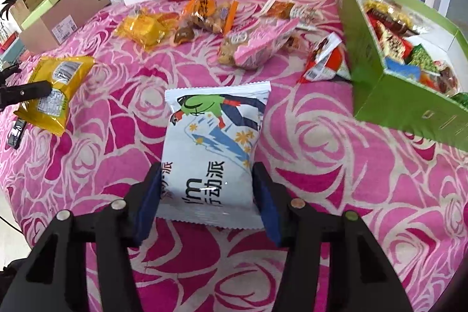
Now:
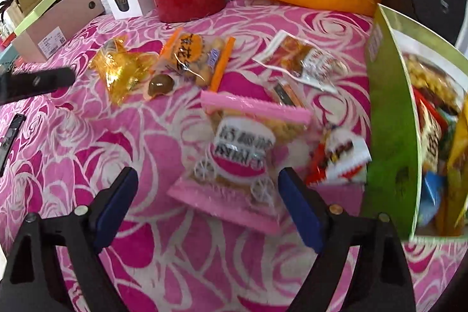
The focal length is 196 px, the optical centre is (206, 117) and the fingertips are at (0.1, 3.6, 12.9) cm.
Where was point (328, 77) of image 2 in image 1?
[309, 21]
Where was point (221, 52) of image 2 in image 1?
[229, 10]
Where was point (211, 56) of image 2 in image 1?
[222, 12]
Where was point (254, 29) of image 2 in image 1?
out of view
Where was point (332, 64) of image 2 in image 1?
[310, 12]
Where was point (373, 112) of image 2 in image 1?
[346, 41]
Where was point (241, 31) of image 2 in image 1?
[241, 0]
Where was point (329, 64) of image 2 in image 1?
[308, 12]
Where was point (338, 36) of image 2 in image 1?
out of view
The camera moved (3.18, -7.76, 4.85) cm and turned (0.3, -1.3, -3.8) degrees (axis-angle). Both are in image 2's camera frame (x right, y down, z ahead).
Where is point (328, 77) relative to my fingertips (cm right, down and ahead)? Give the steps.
Same point in image 1: (309, 21)
Lens distortion: too large to triangulate
Depth ≈ 15.3 cm
Right of the camera ≈ 11.3 cm
Down from the camera ≈ -3.6 cm
Offset = (right, down, depth) - fingertips = (11.3, -3.6, 15.3) - (0.1, 3.6, 12.9) = (11.2, -7.2, 2.4) cm
Would the fingertips close on that exact spot? no
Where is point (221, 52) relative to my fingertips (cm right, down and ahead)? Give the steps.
Same point in image 1: (229, 10)
Lens distortion: too large to triangulate
Depth ≈ 19.6 cm
Right of the camera ≈ 1.6 cm
Down from the camera ≈ -6.7 cm
Offset = (right, down, depth) - fingertips = (1.6, -6.7, 19.6) - (0.1, 3.6, 12.9) = (1.5, -10.3, 6.7) cm
Would the fingertips close on that exact spot? no
